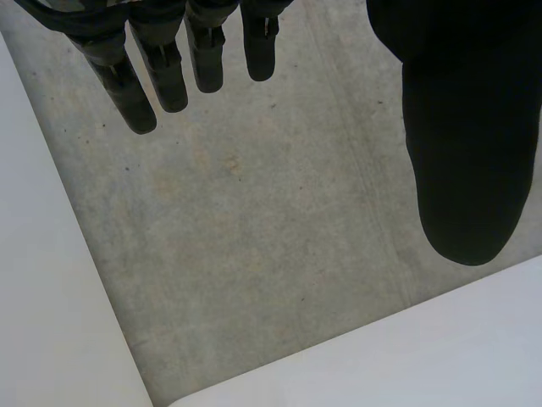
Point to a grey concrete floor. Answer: (x=254, y=220)
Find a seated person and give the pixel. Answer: not found
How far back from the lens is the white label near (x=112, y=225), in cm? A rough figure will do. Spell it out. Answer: not in frame
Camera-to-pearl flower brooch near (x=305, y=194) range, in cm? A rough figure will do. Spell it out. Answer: not in frame
